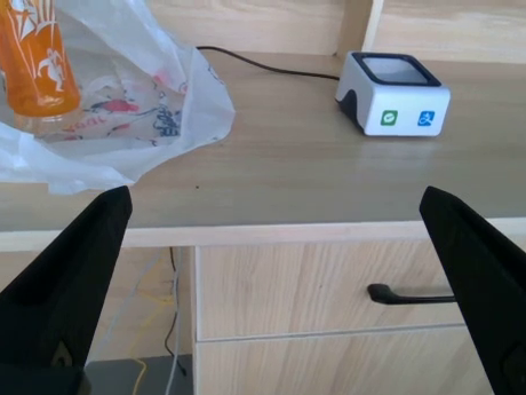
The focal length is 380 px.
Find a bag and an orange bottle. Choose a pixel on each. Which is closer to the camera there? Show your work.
Bag: at (156, 101), depth ~ 44.9 cm
Orange bottle: at (44, 97), depth ~ 36.6 cm
Compare the depths: 36.6 < 44.9
Closer: orange bottle
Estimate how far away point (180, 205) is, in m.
0.301
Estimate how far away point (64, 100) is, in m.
0.378
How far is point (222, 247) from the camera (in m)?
0.301
